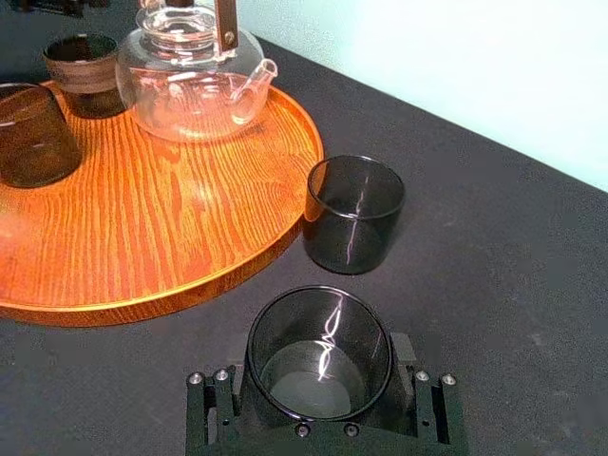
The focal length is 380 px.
distance camera point (496, 155)
The depth is 373mm.

What's the camera's distance to point (120, 126)?
About 373mm.

How far apart are point (242, 214) and point (539, 17) in real space, point to point?
I'd say 303mm.

Out of point (183, 184) and point (79, 277), which one is the farther away?
Farther: point (183, 184)

Range to point (242, 214)?
Roughly 297mm from the viewpoint.

how far is point (183, 184) from point (79, 277) in real life
I'd say 111mm.

